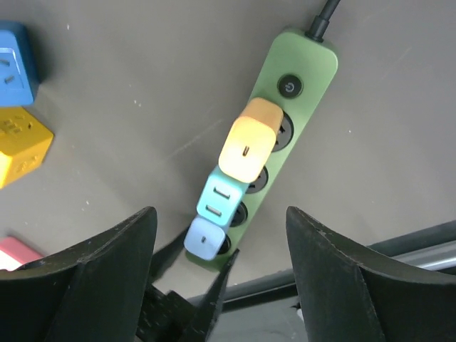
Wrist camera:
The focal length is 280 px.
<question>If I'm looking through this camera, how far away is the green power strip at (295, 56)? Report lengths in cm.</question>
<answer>About 18.1 centimetres</answer>
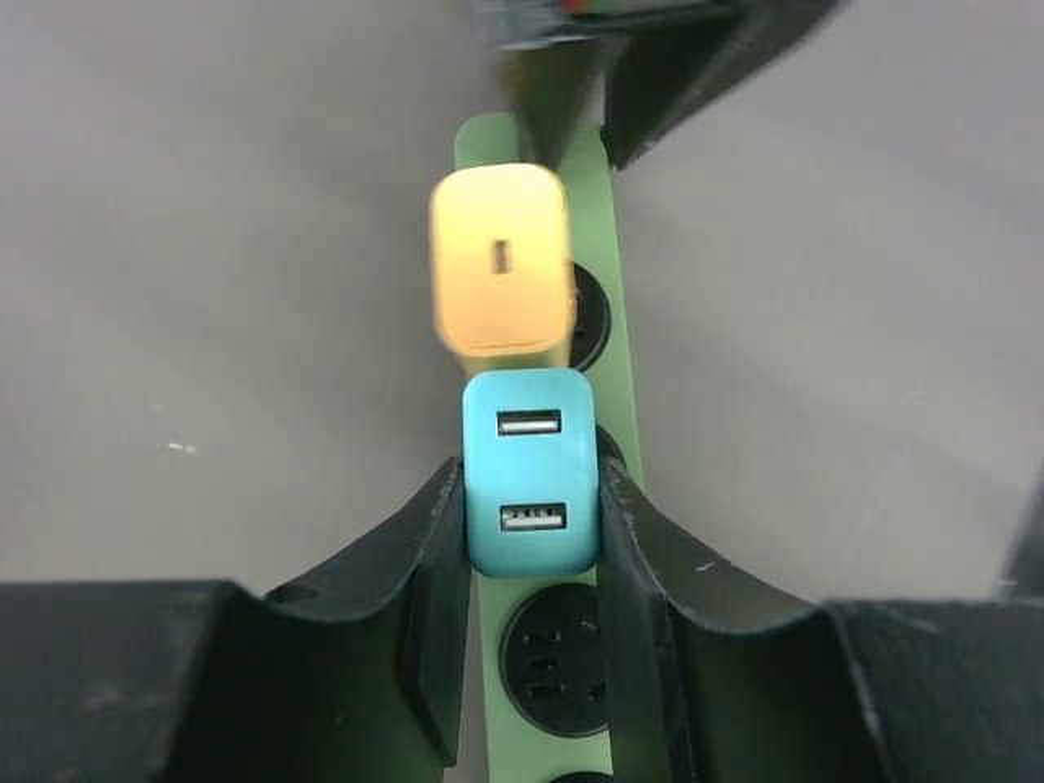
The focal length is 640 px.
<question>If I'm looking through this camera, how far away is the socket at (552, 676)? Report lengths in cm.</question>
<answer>About 15.5 centimetres</answer>
